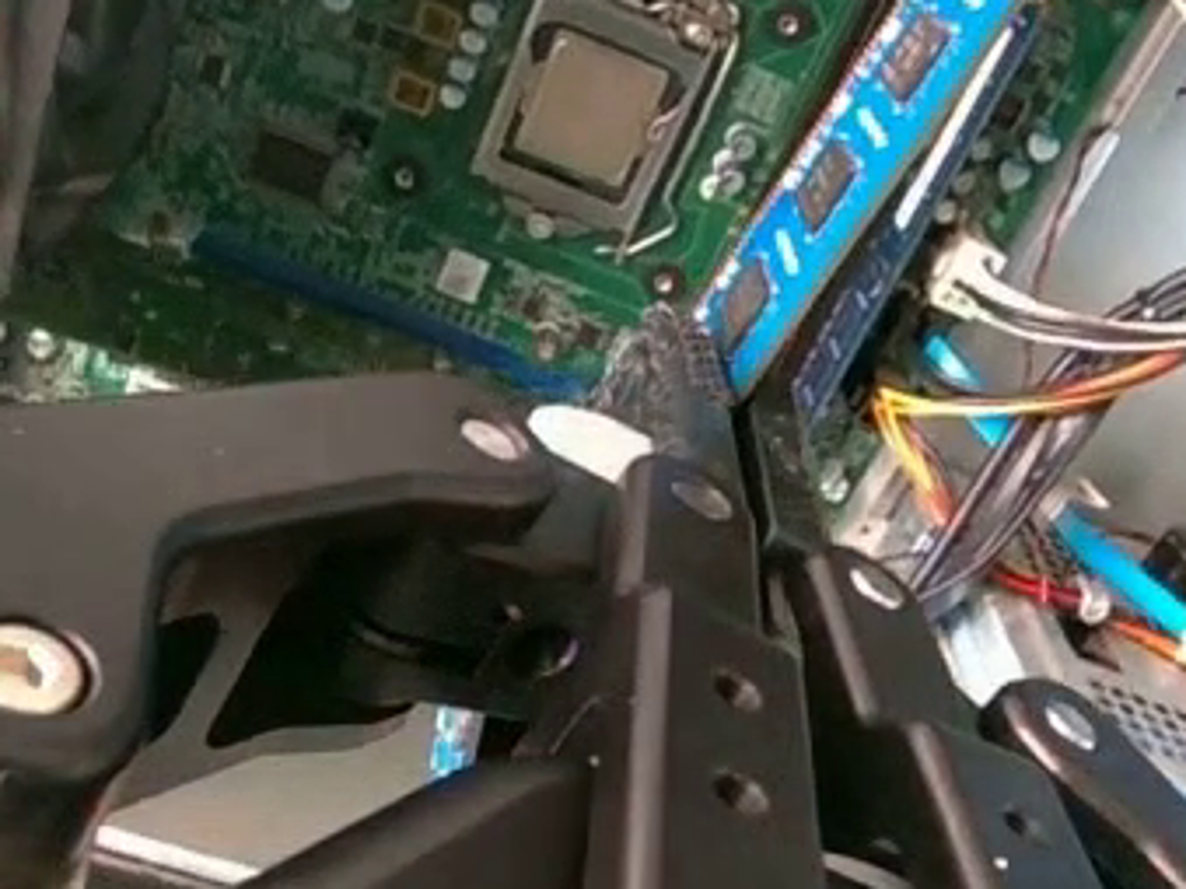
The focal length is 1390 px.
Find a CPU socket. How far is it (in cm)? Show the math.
Pixel: (624, 54)
Edge pixels: (516, 56), (693, 132)
Size in pixels = sqrt((693 - 516)^2 + (132 - 56)^2) = 193 px
Physical size: about 4.8 cm
Depth = focal length * physical size / size in pixels = 1390 * 4.8 / 193 = 34.6 cm
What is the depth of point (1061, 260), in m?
0.388
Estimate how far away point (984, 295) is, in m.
0.348
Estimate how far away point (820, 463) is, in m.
0.404
